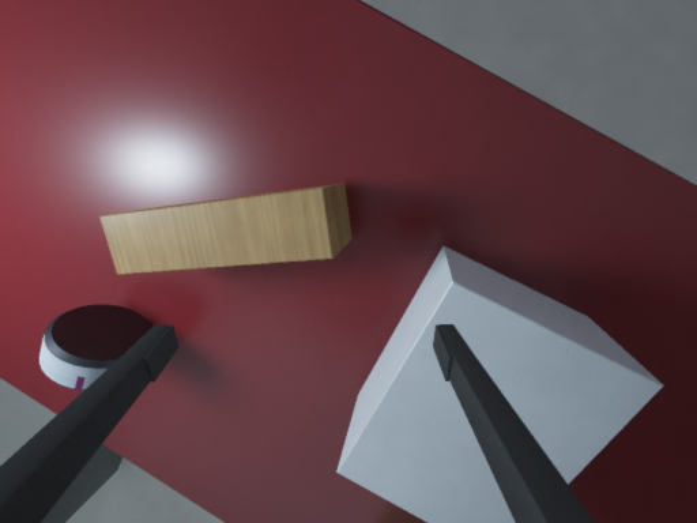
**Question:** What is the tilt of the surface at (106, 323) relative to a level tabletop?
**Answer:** 90°

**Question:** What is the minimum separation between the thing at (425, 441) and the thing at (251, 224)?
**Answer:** 0.069 m

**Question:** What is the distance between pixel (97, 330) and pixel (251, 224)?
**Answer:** 0.201 m

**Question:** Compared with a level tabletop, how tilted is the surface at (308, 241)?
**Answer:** 0°

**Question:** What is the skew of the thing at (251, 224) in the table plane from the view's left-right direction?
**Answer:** 7°

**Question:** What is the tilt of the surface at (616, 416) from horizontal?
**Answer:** 0°

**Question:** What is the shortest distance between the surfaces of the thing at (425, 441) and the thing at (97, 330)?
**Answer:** 0.199 m

